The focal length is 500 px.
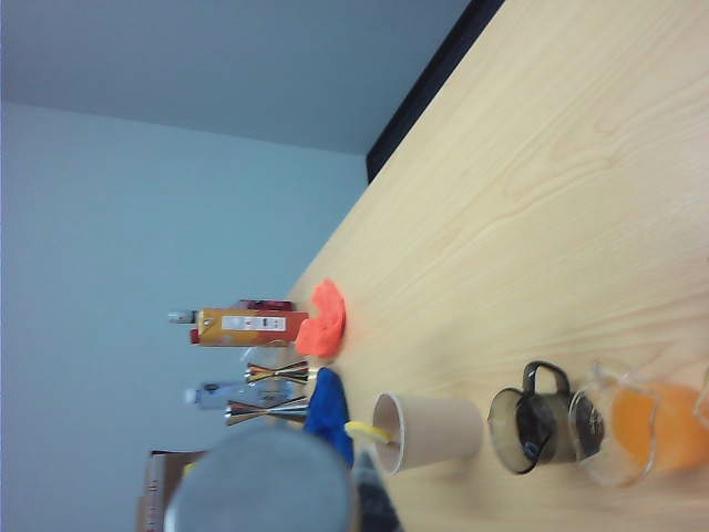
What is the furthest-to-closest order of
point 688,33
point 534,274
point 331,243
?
point 331,243, point 534,274, point 688,33

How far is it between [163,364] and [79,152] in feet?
3.222

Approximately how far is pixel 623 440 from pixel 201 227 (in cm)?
213.3

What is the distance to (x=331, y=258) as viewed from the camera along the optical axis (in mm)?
994

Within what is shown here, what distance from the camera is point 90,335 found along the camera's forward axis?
1898mm

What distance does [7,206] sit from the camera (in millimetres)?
1956

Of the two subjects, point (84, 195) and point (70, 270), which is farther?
point (84, 195)

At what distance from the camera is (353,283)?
0.870m

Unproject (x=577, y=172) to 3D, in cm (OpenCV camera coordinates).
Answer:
(17.4, -7.4, 40.7)

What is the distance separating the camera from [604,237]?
37.9cm

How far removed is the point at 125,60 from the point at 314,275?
1460 mm

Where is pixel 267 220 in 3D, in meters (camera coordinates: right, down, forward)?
(-0.443, -0.211, 2.390)

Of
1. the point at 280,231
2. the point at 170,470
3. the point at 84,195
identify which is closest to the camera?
the point at 170,470

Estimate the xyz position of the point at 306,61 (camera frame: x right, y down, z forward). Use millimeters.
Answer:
(-229, -850, 2119)

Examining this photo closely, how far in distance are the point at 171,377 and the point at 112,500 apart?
0.449 m

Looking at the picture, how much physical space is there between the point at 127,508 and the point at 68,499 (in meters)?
0.193

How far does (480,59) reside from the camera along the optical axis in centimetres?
54.9

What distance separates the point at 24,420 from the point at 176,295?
66.6 cm

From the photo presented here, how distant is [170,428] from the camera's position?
1.889 meters

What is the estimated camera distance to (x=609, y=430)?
31.9 cm

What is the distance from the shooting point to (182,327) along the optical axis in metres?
2.043

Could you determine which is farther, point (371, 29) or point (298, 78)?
point (298, 78)

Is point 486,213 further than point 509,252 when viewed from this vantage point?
Yes
